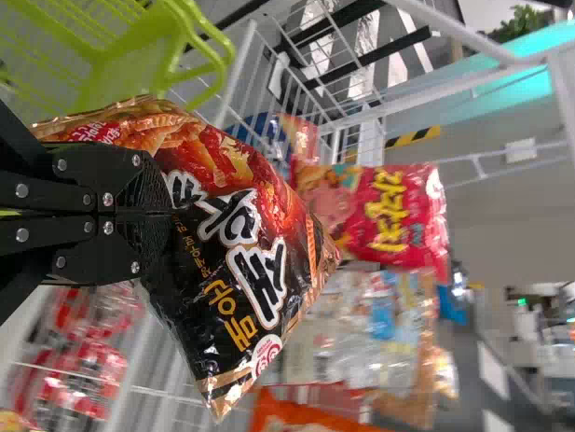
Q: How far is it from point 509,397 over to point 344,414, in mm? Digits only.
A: 7271
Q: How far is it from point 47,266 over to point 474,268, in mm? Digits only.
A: 2226
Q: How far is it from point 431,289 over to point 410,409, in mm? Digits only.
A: 131
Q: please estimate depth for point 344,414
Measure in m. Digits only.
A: 0.396
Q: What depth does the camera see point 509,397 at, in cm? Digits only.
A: 602.4
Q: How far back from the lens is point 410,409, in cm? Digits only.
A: 38.1
